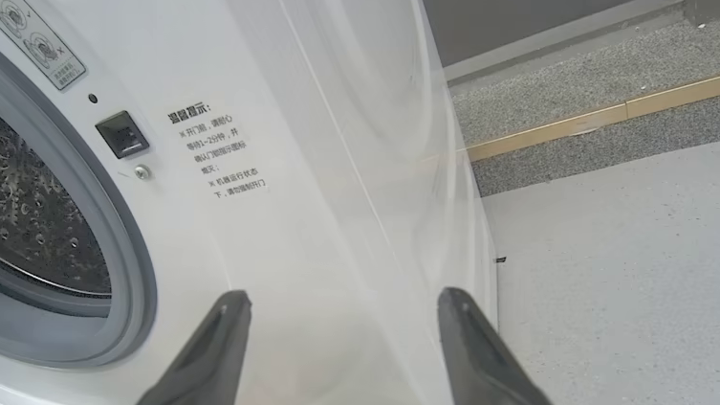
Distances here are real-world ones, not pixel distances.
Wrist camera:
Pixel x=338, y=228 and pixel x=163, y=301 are 6.8 inches apart.
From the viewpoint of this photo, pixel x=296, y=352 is 12.0 inches away.
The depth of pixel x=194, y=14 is 7.6 inches.
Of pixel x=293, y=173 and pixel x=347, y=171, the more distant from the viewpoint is pixel x=347, y=171.
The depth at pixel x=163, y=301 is 13.3 inches.
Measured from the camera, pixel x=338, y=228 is 9.6 inches away.
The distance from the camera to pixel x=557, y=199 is 34.1 inches.
